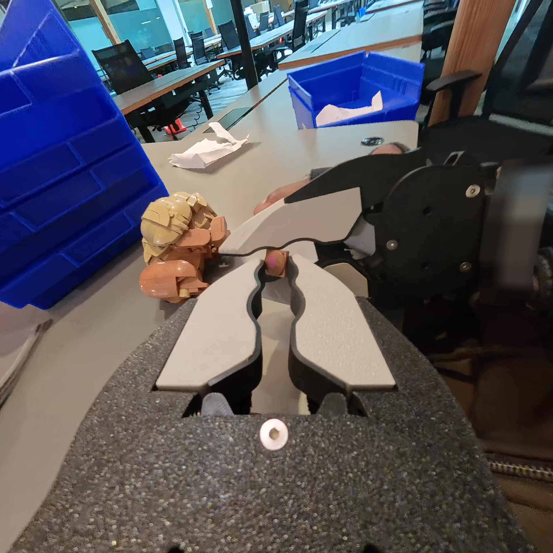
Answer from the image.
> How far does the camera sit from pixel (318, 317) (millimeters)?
85 millimeters from the camera.
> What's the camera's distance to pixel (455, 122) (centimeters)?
It's roughly 113.2 centimeters from the lens.
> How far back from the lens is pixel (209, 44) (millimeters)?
Around 4683 millimeters.
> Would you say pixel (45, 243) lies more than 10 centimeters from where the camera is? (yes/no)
yes
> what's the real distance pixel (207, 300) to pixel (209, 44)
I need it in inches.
I get 263.6 inches.
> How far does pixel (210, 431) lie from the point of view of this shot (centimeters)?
About 5.0 centimeters from the camera.
